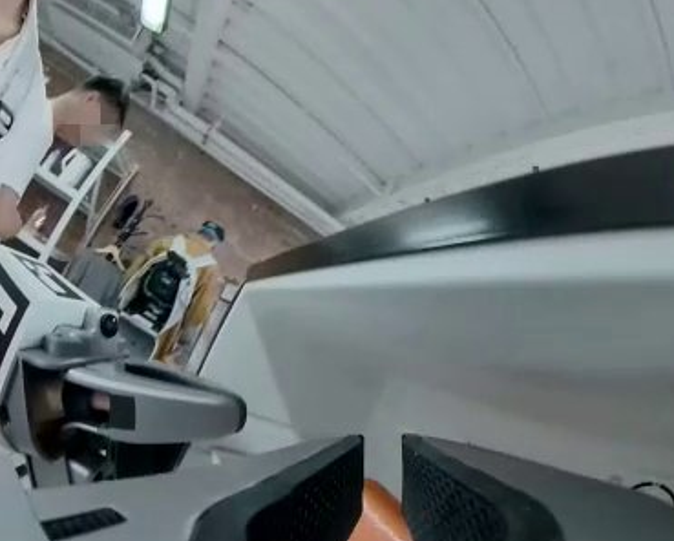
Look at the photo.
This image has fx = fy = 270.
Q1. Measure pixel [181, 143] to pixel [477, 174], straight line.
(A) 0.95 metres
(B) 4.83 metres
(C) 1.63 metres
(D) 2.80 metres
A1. (D) 2.80 metres

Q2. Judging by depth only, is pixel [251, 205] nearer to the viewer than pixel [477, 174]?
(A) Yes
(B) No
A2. (B) No

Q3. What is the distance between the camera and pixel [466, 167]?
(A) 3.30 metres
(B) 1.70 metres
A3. (B) 1.70 metres

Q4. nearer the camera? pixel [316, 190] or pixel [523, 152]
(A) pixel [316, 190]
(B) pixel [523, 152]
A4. (B) pixel [523, 152]

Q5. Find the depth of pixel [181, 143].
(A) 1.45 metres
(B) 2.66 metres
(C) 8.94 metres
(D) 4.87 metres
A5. (B) 2.66 metres

